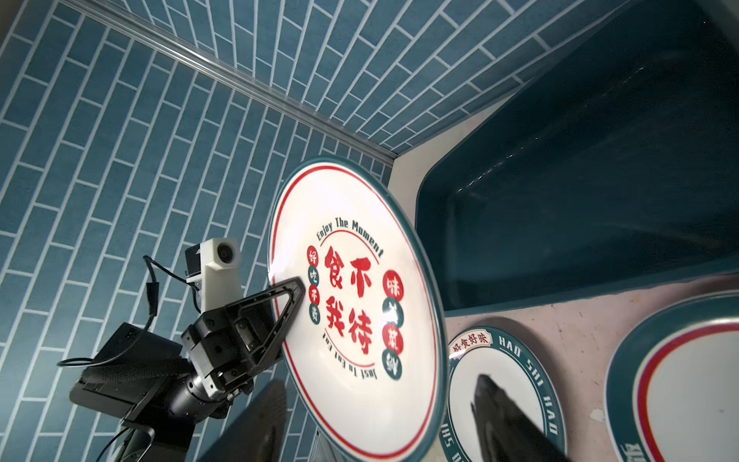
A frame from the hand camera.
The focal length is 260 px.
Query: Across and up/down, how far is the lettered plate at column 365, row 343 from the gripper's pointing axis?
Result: 0.004 metres to the left; 0.044 metres down.
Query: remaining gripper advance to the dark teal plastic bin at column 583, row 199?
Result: Around 0.224 metres.
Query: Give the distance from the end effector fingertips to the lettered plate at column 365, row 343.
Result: Around 0.076 metres.
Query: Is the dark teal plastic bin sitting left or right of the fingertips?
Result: Right.
